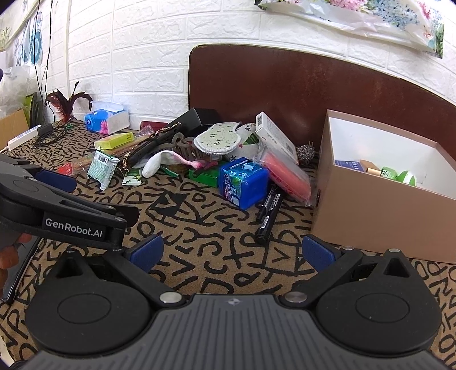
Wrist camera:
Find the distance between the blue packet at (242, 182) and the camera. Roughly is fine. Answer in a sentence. The camera is separated from the blue packet at (242, 182) by 291 millimetres.
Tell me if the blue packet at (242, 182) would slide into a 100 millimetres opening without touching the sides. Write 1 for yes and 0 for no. 1
